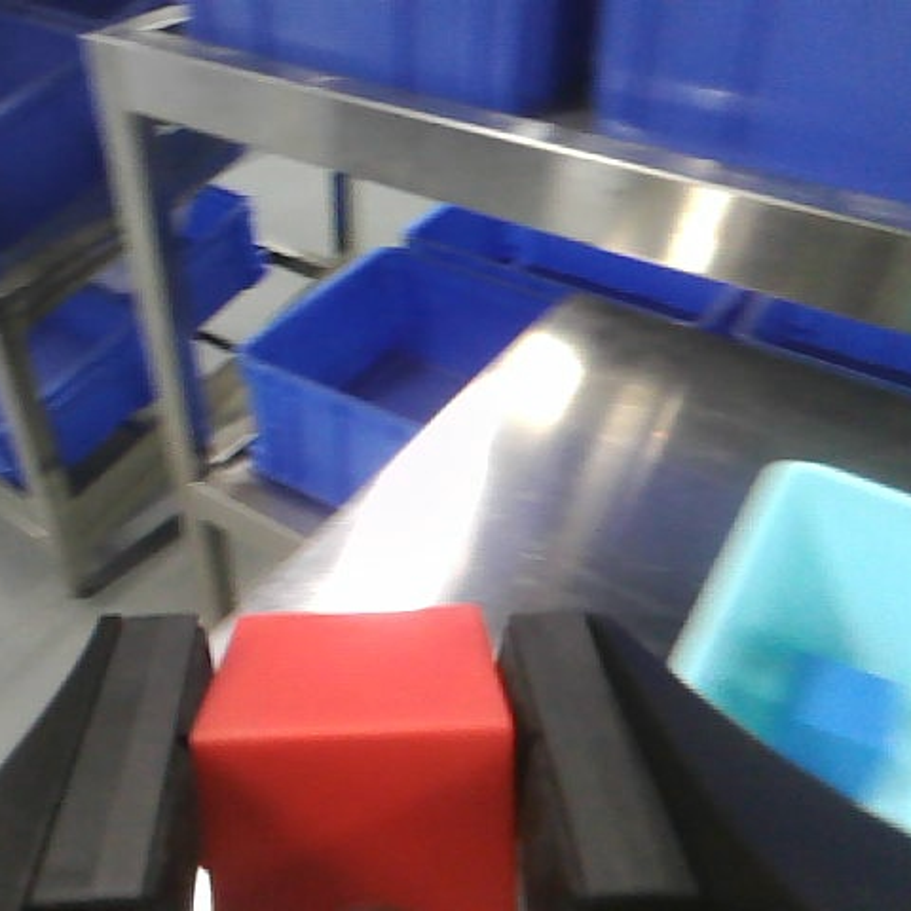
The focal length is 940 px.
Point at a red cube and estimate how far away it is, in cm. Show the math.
Pixel: (355, 731)
Edges: (196, 763), (513, 757)
Apparent size = √((513 - 196)² + (763 - 757)²) = 317 px
Physical size ≈ 3.2 cm
Depth = focal length × physical size / apparent size = 940 × 3.2 / 317 = 9.5 cm
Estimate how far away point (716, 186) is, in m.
0.565
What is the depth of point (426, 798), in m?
0.097
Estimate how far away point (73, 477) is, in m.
1.431
